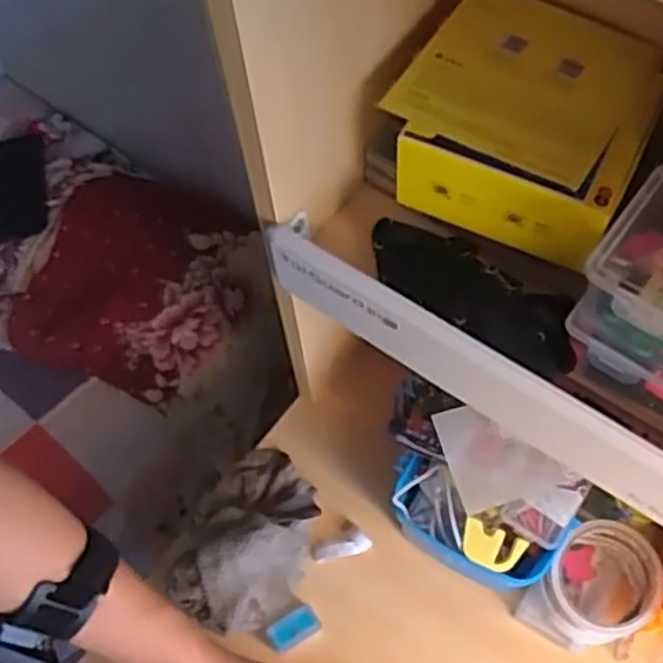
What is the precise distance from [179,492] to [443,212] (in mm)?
631

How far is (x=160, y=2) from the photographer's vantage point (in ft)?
4.926

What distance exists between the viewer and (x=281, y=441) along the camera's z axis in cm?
75.7

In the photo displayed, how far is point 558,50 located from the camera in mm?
509

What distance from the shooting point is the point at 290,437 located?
761 millimetres

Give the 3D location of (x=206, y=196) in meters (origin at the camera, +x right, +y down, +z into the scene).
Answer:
(-0.165, -0.178, 1.081)

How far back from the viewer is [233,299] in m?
0.992

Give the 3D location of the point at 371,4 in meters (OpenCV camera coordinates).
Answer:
(0.026, -0.192, 0.476)

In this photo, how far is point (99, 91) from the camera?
1.700 metres

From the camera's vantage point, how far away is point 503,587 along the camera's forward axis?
0.656 m

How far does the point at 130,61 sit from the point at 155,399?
2.972 ft

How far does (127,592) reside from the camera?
17.77 inches

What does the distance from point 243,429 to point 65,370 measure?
24.3 cm

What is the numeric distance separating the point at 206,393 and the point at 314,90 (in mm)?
551

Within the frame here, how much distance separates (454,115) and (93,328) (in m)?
0.659

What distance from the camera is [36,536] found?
428 millimetres

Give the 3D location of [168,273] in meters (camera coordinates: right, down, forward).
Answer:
(-0.202, -0.069, 1.013)
